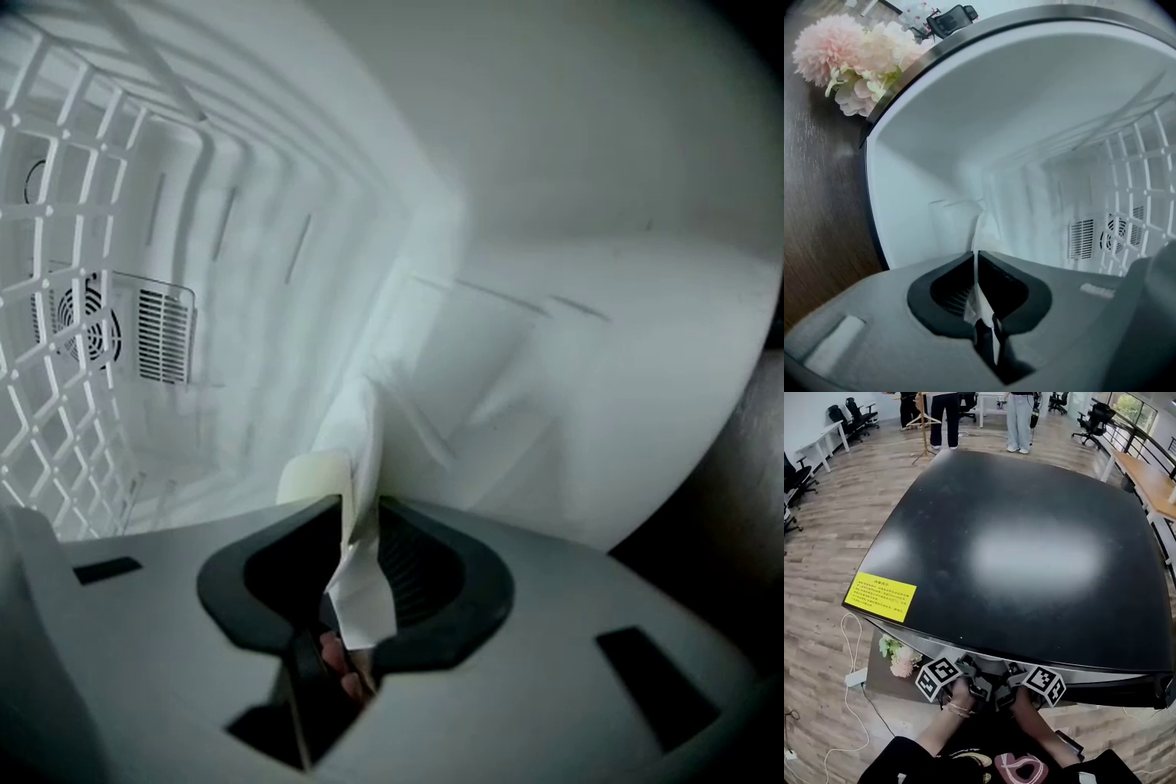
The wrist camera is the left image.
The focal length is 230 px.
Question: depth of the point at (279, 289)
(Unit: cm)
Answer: Close to 15.8 cm.

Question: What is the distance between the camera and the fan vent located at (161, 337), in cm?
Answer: The camera is 13.8 cm from the fan vent located at (161, 337).

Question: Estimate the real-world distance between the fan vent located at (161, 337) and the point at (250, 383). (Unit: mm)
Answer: Roughly 91 mm.

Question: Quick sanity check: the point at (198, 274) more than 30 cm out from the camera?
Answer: No

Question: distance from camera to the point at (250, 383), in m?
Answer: Somewhere near 0.193 m.

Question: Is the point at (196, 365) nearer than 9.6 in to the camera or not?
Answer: Yes

